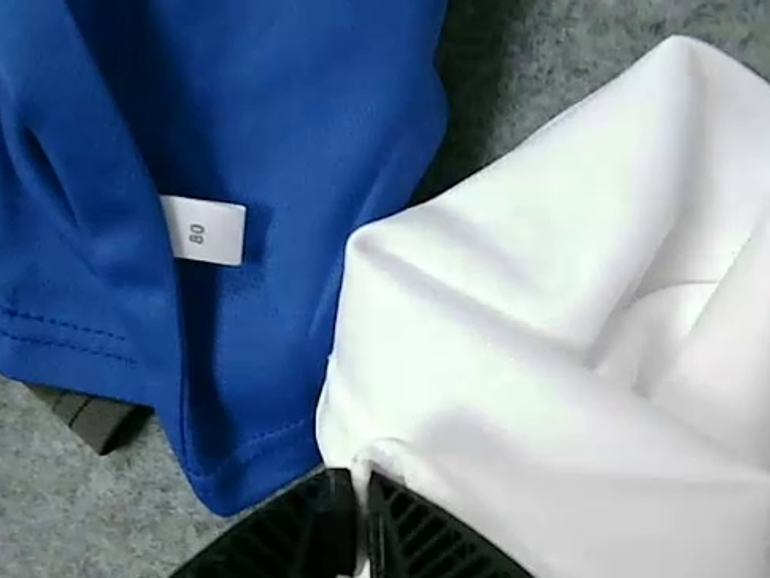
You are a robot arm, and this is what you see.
How wide should I open the fingers to get around the white label (millimeters)?
16
distance from camera to the white label (millimeters)?
157
